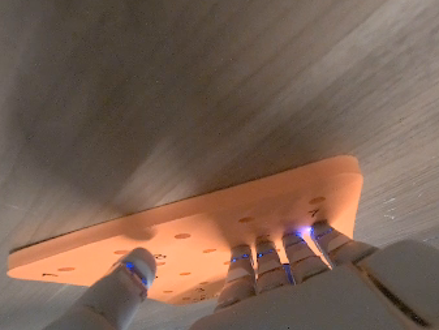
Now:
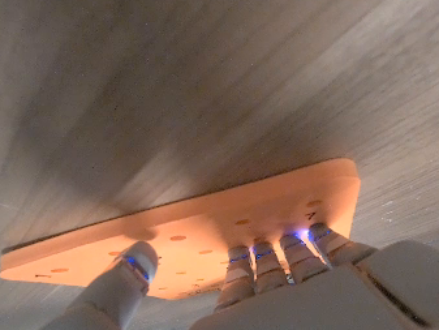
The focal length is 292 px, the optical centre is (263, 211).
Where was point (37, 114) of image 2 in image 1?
[46, 116]
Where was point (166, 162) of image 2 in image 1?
[170, 163]
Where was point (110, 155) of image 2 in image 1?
[117, 156]
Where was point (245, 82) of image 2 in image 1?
[251, 83]
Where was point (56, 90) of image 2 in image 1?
[66, 93]
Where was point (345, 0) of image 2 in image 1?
[350, 1]
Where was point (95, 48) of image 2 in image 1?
[105, 52]
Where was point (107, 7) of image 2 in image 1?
[117, 11]
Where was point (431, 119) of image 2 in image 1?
[434, 116]
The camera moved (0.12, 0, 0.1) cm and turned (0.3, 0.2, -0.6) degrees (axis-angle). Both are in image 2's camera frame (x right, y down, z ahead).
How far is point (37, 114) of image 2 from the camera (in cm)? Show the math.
In image 1: (46, 116)
Lens distortion: small, but non-square pixels can throw off triangulation
Depth ≈ 5.9 cm
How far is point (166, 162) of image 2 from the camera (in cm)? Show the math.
In image 1: (170, 163)
Lens distortion: small
Without the rotation = (170, 163) rotated by (-0.3, -0.2, 0.6) degrees = (169, 164)
Parallax in x = 169 − 166 = 3 px, too small to triangulate
Depth ≈ 7.7 cm
